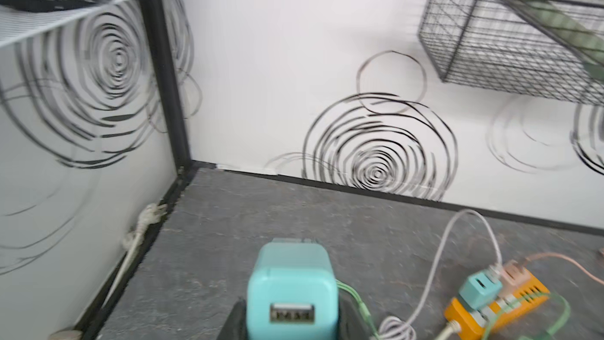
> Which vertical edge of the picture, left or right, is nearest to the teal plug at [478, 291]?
right
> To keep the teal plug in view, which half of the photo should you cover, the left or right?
left
